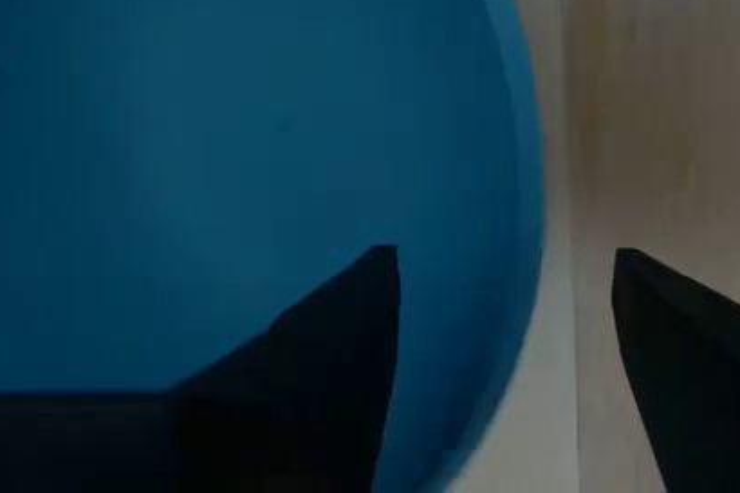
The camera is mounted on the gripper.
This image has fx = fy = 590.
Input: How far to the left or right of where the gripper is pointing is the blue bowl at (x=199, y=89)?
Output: It comes to 7.9 cm to the left.
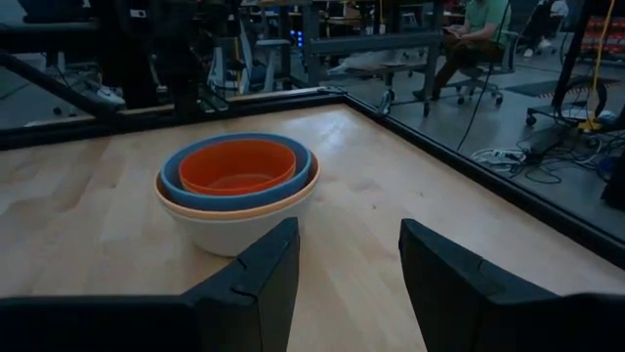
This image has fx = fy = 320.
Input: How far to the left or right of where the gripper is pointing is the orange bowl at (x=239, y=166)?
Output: It comes to 10.1 cm to the left.
